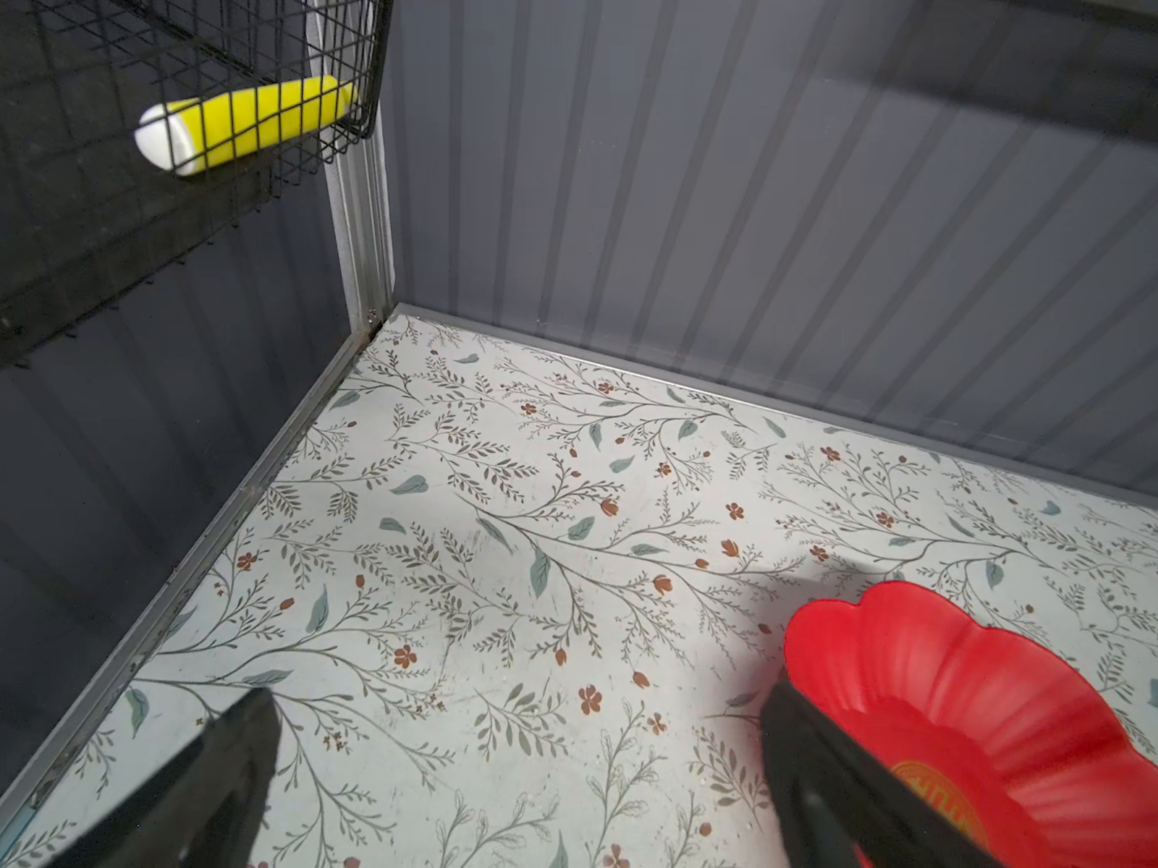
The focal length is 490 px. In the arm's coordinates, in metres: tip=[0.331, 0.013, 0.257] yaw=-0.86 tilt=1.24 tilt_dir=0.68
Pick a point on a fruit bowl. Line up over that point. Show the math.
Fruit bowl: at (973, 712)
Going straight down, the gripper lands at: (471, 864)
Offset right in the picture ≈ 0.341 m
Offset up in the picture ≈ 0.074 m
Picture right, in the arm's axes = (cos(yaw), sin(yaw)) = (cos(-0.86), sin(-0.86)) = (0.652, -0.758)
Picture up, in the arm's axes = (-sin(yaw), cos(yaw)) = (0.758, 0.652)
Move = offset right × picture right + offset up × picture up = 0.341 × (0.652, -0.758) + 0.074 × (0.758, 0.652) = (0.278, -0.210) m
New position = tip + move = (0.331, 0.013) + (0.278, -0.210) = (0.609, -0.197) m
Distance to move = √(0.278² + (-0.210)²) = 0.348 m
Lined up already (within 0.02 m)? 0.348 ≥ 0.02, so no
